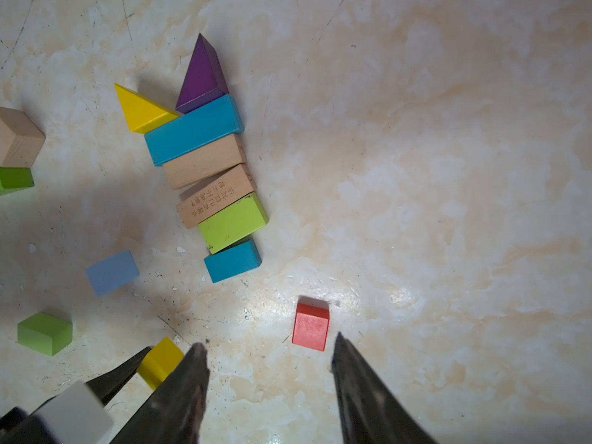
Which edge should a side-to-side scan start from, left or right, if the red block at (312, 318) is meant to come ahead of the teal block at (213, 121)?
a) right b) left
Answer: a)
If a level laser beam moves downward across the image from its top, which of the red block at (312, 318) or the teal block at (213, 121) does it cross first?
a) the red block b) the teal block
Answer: b)
